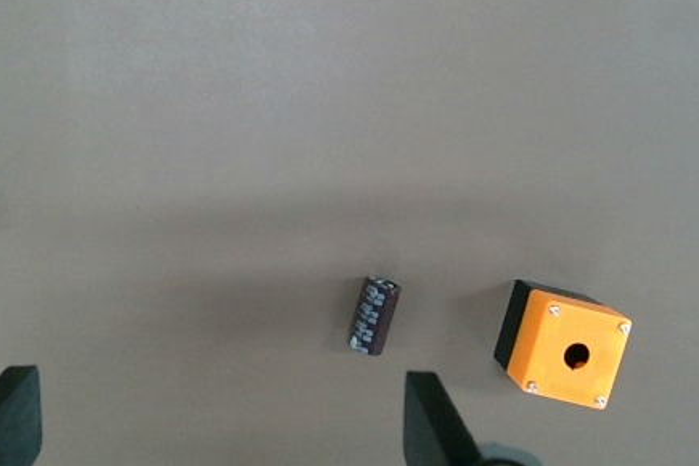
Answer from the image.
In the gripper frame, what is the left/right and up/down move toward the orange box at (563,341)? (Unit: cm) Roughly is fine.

25 to the right, then 12 down

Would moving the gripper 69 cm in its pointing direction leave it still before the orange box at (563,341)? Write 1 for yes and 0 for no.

0

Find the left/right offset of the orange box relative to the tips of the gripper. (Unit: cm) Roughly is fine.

25 to the right

